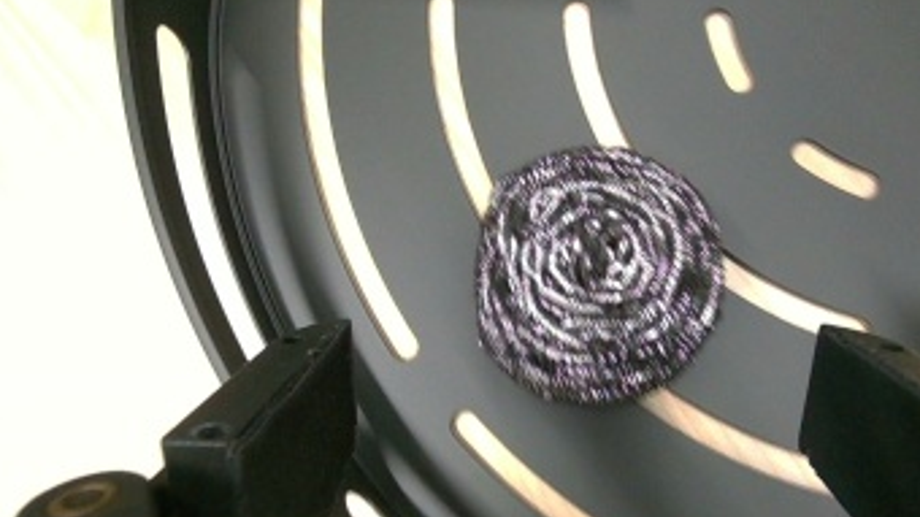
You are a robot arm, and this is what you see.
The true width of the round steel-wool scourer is 5.4 centimeters.
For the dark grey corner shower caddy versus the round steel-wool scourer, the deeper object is the dark grey corner shower caddy.
